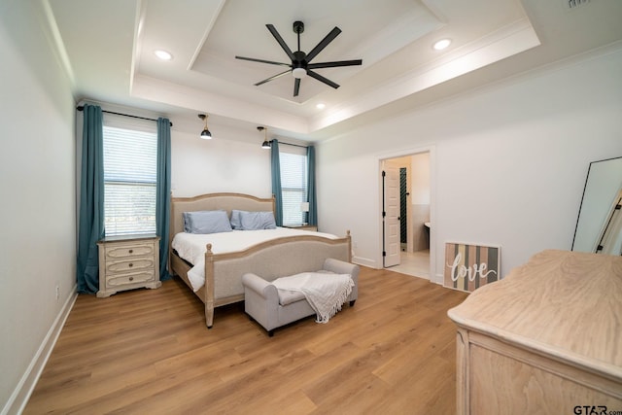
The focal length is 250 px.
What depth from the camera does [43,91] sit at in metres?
2.00

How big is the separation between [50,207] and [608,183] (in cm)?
510

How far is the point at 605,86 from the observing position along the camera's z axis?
2.46 meters

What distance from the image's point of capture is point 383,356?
1976 millimetres

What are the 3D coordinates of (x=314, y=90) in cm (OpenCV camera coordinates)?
(6, -189, 402)

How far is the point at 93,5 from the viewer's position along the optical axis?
5.99 feet

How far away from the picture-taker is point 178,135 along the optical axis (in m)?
4.27

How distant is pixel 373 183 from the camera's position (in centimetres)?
464

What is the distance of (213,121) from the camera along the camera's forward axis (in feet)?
14.5

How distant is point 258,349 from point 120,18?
9.48 ft

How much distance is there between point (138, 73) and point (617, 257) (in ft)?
16.8

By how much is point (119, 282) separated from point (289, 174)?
3569mm

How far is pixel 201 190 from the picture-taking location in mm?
4512

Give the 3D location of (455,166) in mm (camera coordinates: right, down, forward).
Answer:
(2057, -582, 3537)

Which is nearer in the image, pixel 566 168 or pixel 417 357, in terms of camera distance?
pixel 417 357

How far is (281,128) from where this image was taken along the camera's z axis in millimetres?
4816

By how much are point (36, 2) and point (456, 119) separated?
436 cm

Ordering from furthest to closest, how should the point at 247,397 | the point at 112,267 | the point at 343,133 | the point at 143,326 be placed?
1. the point at 343,133
2. the point at 112,267
3. the point at 143,326
4. the point at 247,397

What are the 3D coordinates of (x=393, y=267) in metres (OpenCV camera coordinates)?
(1.55, 1.14, 4.68)

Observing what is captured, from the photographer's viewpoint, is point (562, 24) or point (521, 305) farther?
point (562, 24)

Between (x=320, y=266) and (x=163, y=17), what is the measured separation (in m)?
3.10

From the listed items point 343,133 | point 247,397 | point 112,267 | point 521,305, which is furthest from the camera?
point 343,133

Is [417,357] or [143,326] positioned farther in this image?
[143,326]
